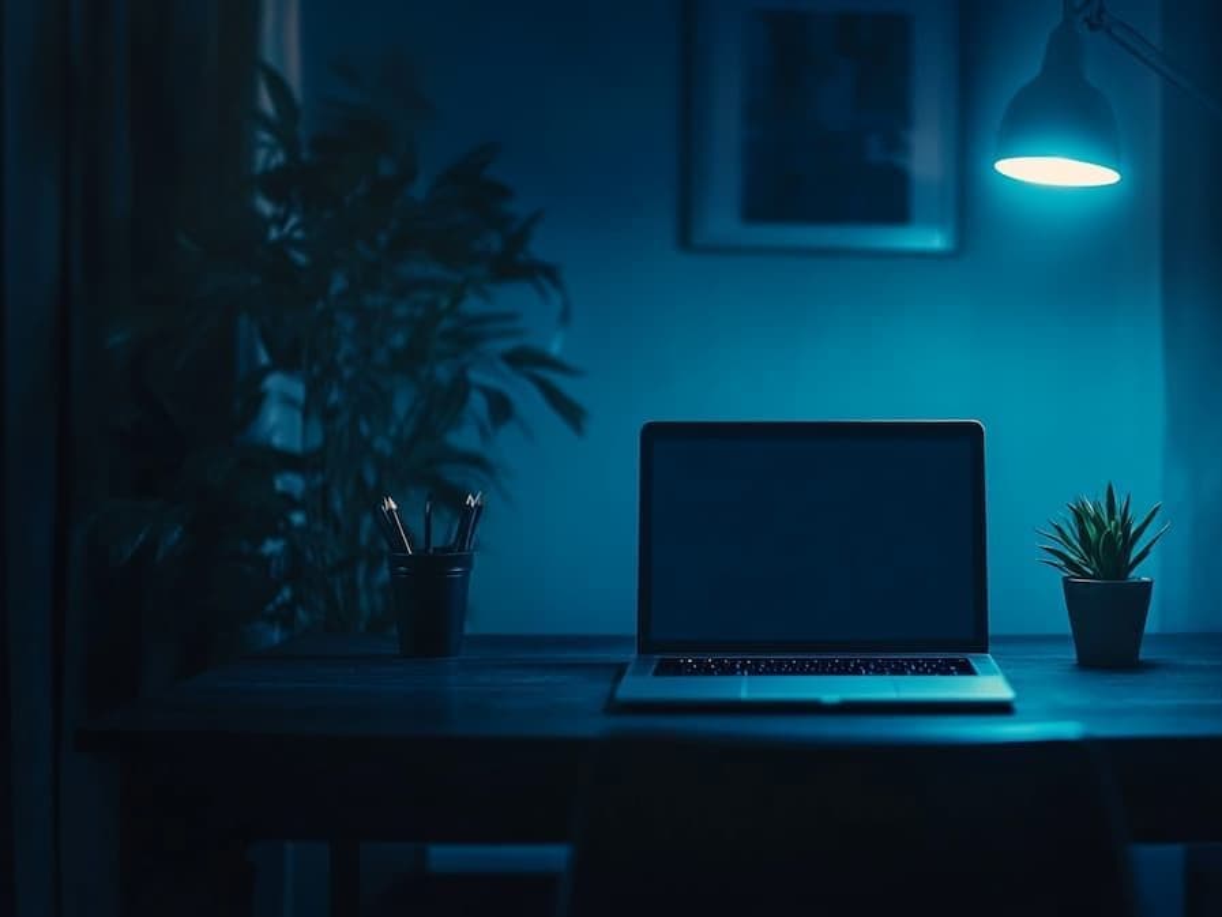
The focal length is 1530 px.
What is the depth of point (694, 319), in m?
1.881
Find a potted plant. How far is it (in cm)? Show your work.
Position in the image: (322, 363)
Edges: (175, 628), (474, 147)
Span in the image = √((474 − 175)² + (628 − 147)²) = 566 px
Physical span ≈ 63.3 cm
Distance = focal length × physical span ÷ span in the image = 1530 × 63.3 ÷ 566 = 171.1 cm
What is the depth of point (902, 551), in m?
1.408
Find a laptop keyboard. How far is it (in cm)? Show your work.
Position in the image: (812, 665)
Edges: (655, 665), (973, 669)
Span in the image = √((973 − 655)² + (669 − 665)²) = 318 px
Physical span ≈ 27.8 cm
Distance = focal length × physical span ÷ span in the image = 1530 × 27.8 ÷ 318 = 133.8 cm
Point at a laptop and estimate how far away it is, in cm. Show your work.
Position in the image: (812, 567)
Edges: (639, 567), (987, 564)
Span in the image = √((987 − 639)² + (567 − 564)²) = 348 px
Physical span ≈ 31.9 cm
Distance = focal length × physical span ÷ span in the image = 1530 × 31.9 ÷ 348 = 140.2 cm
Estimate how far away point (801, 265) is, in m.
1.880
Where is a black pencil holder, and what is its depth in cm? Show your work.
Position in the image: (431, 602)
Edges: (427, 654), (433, 555)
Span in the image = √((433 − 427)² + (654 − 555)²) = 99 px
Physical span ≈ 9.2 cm
Distance = focal length × physical span ÷ span in the image = 1530 × 9.2 ÷ 99 = 142.2 cm
